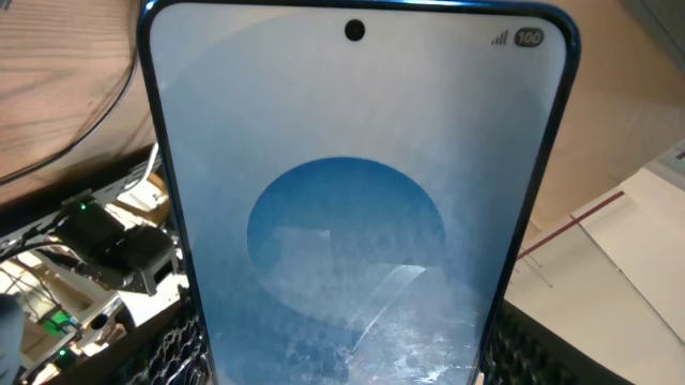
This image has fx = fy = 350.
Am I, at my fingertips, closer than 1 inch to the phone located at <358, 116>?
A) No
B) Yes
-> A
